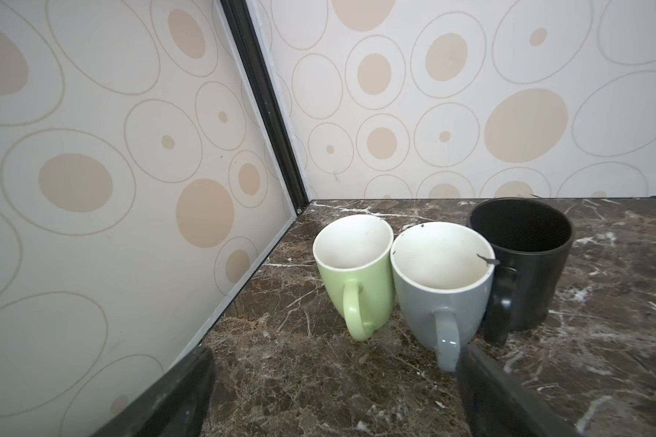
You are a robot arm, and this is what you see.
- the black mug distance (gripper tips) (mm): 187
